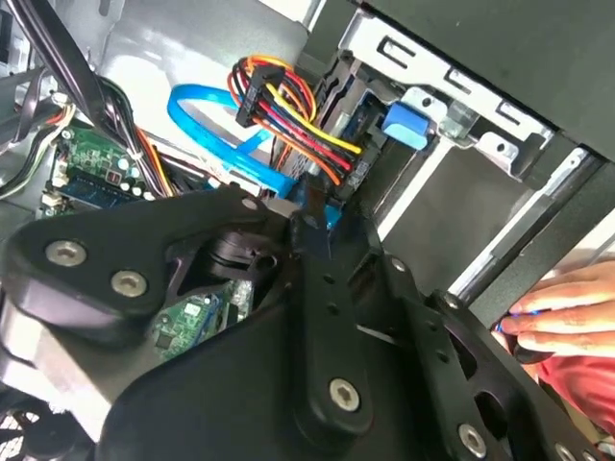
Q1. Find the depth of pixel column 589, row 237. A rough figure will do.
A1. 0.37 m

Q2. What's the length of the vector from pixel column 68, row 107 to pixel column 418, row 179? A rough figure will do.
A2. 0.23 m

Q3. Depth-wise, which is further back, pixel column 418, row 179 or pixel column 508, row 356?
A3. pixel column 418, row 179

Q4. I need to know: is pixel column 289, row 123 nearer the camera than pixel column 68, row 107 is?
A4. yes

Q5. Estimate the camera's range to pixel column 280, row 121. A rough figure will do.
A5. 0.14 m

